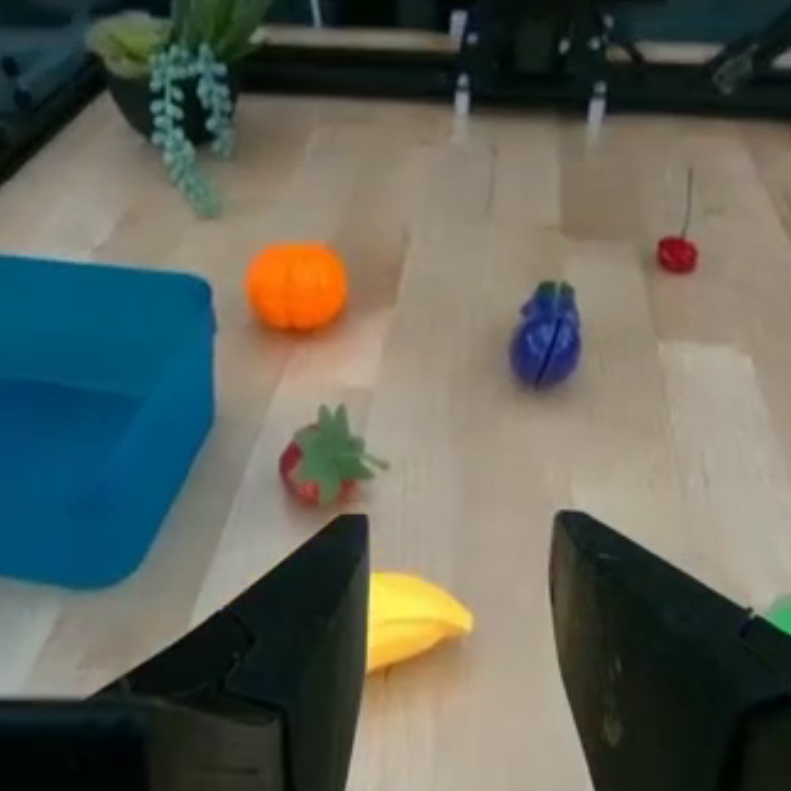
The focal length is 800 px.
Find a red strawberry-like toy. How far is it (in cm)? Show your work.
Position in the image: (326, 464)
Opposite edges: (285, 486), (355, 437)
Span in pixels = √((355 − 285)² + (486 − 437)²) = 85 px
True span ≈ 3.4 cm
Distance from the camera = focal length × true span / span in pixels = 800 × 3.4 / 85 = 32.0 cm
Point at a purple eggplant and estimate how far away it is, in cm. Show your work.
Position in the image: (544, 344)
Opposite edges: (515, 335), (579, 335)
Span in pixels = 579 − 515 = 64 px
True span ≈ 2.9 cm
Distance from the camera = focal length × true span / span in pixels = 800 × 2.9 / 64 = 36.2 cm
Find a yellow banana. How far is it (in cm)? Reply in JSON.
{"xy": [419, 615], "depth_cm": 25.7}
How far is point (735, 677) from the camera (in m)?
0.062
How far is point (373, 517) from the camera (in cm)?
32.3
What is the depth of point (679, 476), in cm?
34.0
